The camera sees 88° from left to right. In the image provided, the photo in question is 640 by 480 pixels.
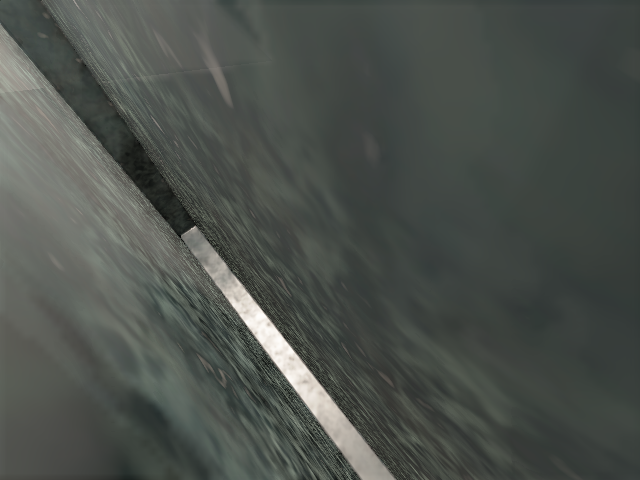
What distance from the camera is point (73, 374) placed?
0.304 feet

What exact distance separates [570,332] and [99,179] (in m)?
0.503

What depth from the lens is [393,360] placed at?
0.692ft

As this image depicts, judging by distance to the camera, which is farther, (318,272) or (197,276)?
(197,276)

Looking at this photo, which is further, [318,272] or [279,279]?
[279,279]

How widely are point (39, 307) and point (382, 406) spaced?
0.355 m

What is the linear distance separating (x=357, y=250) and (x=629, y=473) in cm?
10.5

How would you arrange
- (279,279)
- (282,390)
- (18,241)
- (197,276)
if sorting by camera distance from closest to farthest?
(18,241) → (279,279) → (282,390) → (197,276)

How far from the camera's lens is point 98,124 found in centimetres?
101.5

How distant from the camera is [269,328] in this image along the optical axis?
140.9 centimetres

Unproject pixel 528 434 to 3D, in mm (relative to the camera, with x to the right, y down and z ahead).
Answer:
(77, 72, 122)

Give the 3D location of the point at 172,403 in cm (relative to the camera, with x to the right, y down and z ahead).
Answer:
(-6.3, 7.0, 14.1)

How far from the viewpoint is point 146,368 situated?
0.142 m

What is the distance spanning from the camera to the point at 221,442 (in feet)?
0.532

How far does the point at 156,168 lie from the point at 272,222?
3.947ft

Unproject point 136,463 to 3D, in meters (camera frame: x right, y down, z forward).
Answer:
(-0.051, 0.062, 0.091)

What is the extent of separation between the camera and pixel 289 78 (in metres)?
0.103

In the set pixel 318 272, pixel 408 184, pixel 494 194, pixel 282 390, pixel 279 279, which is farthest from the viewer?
pixel 282 390

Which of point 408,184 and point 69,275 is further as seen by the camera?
point 69,275

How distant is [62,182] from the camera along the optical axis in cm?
23.6

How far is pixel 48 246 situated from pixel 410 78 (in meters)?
0.154

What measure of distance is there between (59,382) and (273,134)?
0.361ft

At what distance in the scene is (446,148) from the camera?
2.76 inches
